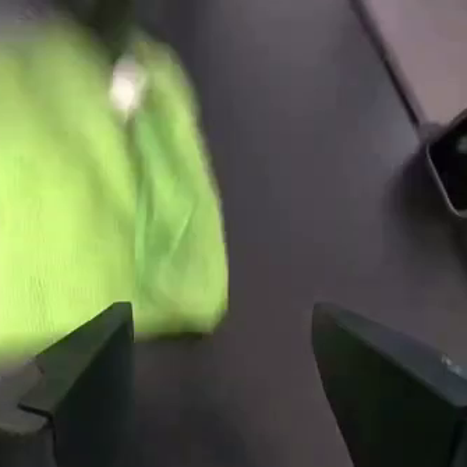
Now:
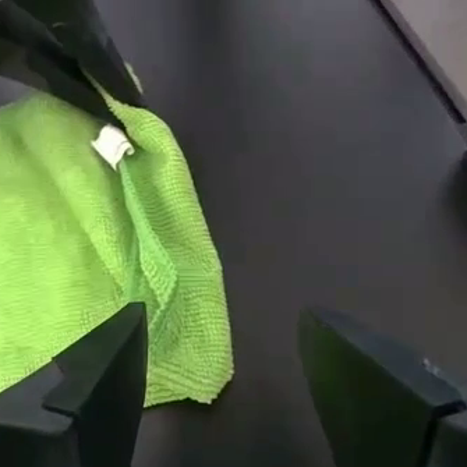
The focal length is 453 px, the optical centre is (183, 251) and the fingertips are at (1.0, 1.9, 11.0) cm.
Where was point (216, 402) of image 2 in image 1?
[207, 337]
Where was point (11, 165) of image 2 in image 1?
[20, 100]
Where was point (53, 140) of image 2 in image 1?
[66, 76]
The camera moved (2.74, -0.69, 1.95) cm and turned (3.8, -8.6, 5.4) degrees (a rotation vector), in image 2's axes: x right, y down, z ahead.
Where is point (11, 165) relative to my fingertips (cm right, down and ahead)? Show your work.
Same point in image 1: (20, 100)
Lens distortion: small
Corrected for the turn = (20, 100) rotated by (-3.8, 8.6, -5.4) degrees = (84, 150)
Shift in x = 84 - 11 = 73 px
Pixels from centre = 84 - 183 = -99 px
Depth = (focal length * move right - pixels from centre * move ahead) / shift = (453 * 2.74 - (-99) * 1.95) / 73 = (1241.22 - (-193.05)) / 73 = 1434.27 / 73 = 19.6 cm
Right of the camera = (x - centre x) * depth / focal length = (11 - 183) * 19.6 / 453 = -7.4 cm
Down from the camera = (y - centre y) * depth / focal length = (165 - 251) * 19.6 / 453 = -3.7 cm
From the fingertips = (right, down, depth) - fingertips = (-7.4, -3.7, 19.6) - (1.0, 1.9, 11.0) = (-8.4, -5.6, 8.6) cm
Would closing now pinch that exact spot? no
